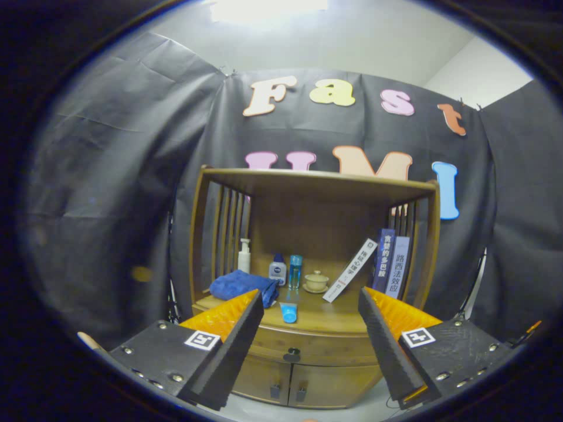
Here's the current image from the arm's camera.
how far is the point at (240, 181) from the countertop at (320, 316) in real life
46 cm.
How far does the camera sit from the point at (163, 187)?
73 cm.
how far away is the wooden cabinet at (315, 234) from the saucer at (315, 290)
23 cm.
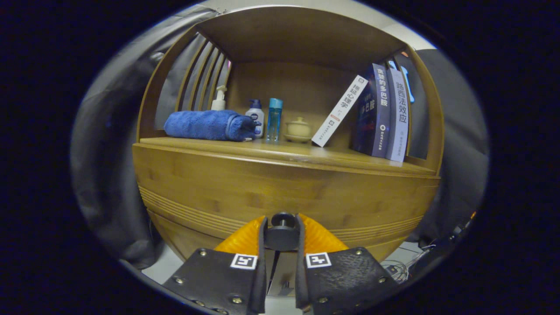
how far is the drawer at (280, 192) from the towel at (210, 125) in real life
16 cm.
How far does the camera sit from the drawer at (280, 192)?
14 cm.
how far away is the point at (342, 187) from the point at (207, 66)
47 cm.
